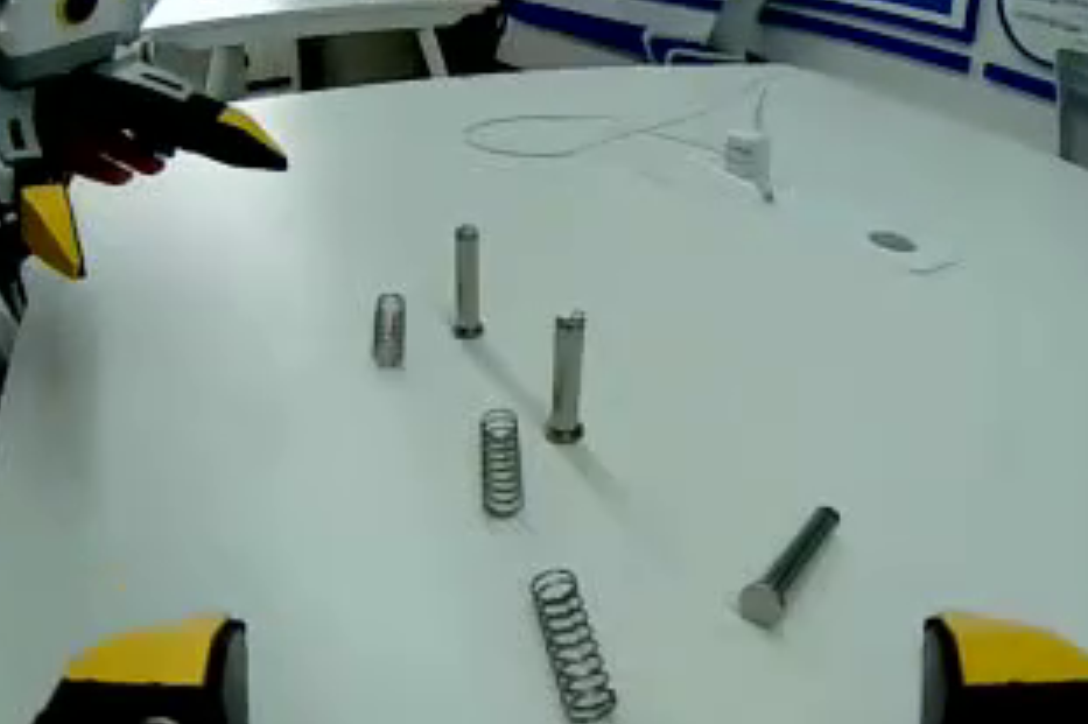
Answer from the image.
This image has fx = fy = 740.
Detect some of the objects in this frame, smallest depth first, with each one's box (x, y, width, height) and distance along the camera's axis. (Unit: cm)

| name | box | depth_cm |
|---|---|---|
| metal spring | [528, 567, 88, 157] | 20.1 |
| metal pin | [738, 507, 102, 119] | 21.8 |
| metal spring | [479, 409, 46, 109] | 27.7 |
| metal pin | [546, 311, 38, 133] | 28.7 |
| metal pin | [371, 294, 35, 73] | 37.3 |
| white power adapter | [724, 129, 49, 74] | 63.5 |

